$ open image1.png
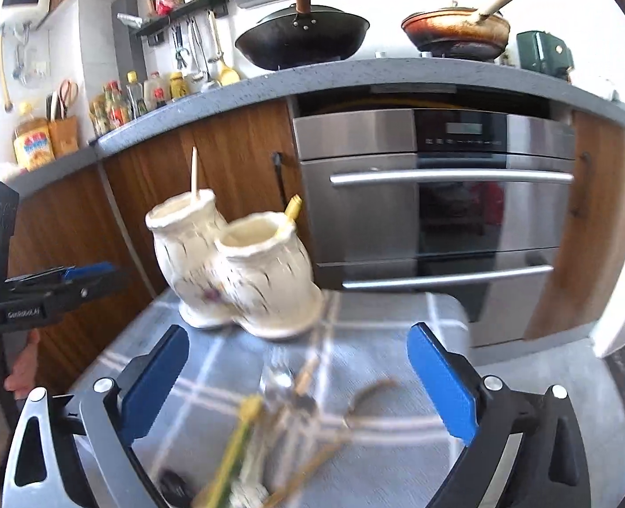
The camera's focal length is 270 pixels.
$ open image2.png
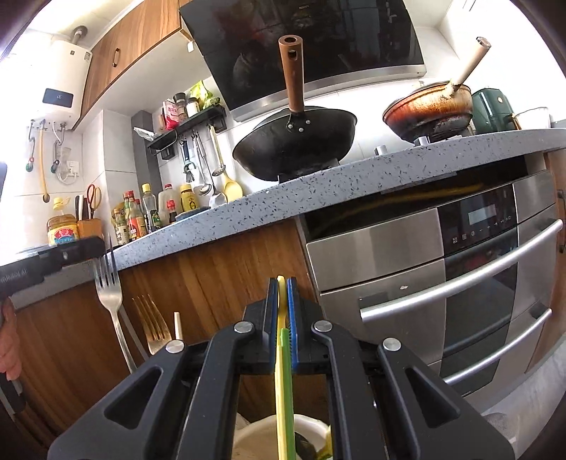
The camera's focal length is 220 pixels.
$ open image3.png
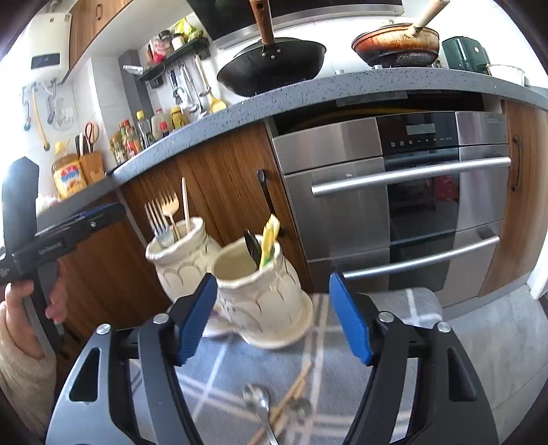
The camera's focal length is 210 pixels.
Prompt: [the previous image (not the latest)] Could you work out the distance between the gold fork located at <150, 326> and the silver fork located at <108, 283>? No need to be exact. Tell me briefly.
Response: Best guess: 2 inches.

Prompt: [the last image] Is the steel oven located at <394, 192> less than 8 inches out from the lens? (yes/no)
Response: no

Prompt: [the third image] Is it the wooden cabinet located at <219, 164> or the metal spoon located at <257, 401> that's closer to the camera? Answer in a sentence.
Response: That would be the metal spoon.

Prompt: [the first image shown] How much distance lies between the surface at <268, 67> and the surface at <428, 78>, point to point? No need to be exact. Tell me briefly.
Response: 17 inches

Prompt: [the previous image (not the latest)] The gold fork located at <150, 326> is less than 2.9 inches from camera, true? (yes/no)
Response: no

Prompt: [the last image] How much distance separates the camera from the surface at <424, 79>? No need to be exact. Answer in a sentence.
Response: The surface at <424, 79> sits about 9 inches away.

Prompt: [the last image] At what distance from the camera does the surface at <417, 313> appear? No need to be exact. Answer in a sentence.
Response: The surface at <417, 313> sits about 8 inches away.

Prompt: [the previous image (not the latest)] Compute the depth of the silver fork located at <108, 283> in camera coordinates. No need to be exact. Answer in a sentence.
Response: It's roughly 5 inches from the lens.

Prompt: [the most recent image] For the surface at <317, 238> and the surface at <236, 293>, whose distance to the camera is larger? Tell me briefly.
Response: Probably the surface at <317, 238>.

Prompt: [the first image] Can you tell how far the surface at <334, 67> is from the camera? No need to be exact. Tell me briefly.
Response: Roughly 13 inches.

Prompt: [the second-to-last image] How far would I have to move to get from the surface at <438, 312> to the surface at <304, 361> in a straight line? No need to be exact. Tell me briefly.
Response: Roughly 13 inches.

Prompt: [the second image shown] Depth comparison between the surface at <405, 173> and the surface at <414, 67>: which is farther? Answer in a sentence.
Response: It's the surface at <414, 67>.

